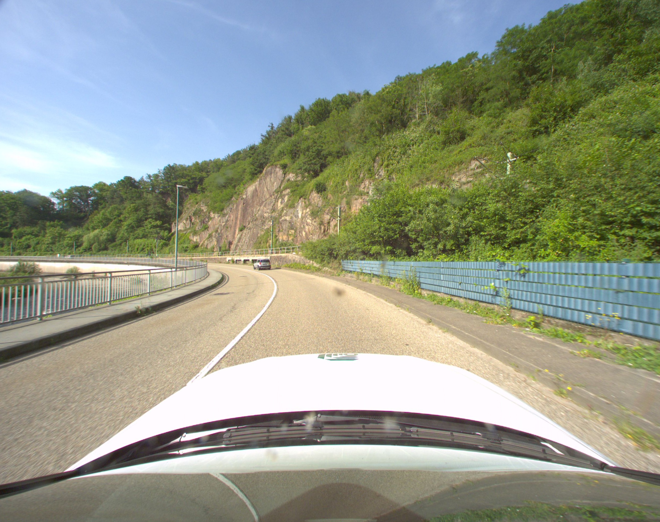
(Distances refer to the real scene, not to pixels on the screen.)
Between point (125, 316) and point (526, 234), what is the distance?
49.5ft

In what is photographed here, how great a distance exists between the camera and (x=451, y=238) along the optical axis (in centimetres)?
1215

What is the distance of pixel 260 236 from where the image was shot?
66.1 metres

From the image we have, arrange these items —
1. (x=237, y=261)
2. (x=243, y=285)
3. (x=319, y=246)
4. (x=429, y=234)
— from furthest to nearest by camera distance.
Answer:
(x=237, y=261)
(x=319, y=246)
(x=243, y=285)
(x=429, y=234)

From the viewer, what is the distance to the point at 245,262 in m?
53.8

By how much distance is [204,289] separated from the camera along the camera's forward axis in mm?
14895

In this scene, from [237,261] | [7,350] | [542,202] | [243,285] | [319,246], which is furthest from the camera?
[237,261]

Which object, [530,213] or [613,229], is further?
[530,213]

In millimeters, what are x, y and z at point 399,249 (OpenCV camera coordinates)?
(4946, -786, 18720)

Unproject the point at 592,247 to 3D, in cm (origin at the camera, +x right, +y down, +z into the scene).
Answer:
(878, -41, 842)

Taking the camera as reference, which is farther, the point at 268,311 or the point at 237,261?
the point at 237,261

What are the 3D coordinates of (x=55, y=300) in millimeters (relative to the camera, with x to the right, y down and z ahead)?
(-7850, 1137, 6943)

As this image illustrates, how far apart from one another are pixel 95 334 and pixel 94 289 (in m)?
3.00

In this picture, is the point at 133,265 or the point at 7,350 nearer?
the point at 7,350

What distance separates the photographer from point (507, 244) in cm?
1060

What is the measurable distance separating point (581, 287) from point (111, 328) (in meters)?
10.7

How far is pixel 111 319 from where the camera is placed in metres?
7.08

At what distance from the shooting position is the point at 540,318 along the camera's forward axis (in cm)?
468

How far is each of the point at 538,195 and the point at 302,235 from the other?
41.5 m

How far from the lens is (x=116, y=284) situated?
9.31 m

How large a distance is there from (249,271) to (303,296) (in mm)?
25154

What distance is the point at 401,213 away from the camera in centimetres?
1539

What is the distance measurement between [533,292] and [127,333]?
9.44 m
